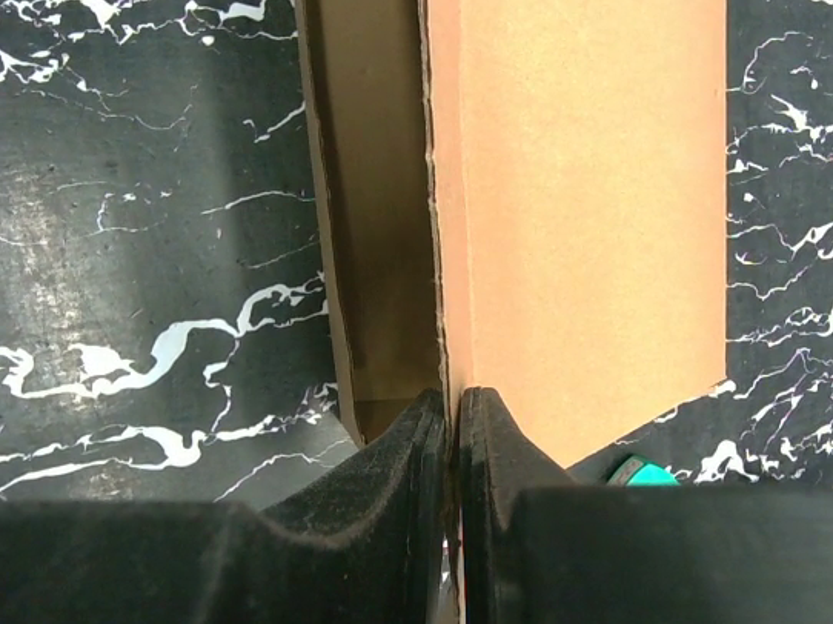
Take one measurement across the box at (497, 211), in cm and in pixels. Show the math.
Real size ≈ 18.7 cm
Endpoints: (320, 211), (724, 211)
Apparent size = 724 - 320 = 404 px
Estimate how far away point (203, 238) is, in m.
0.259
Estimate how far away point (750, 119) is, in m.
0.372
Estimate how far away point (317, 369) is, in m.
0.287
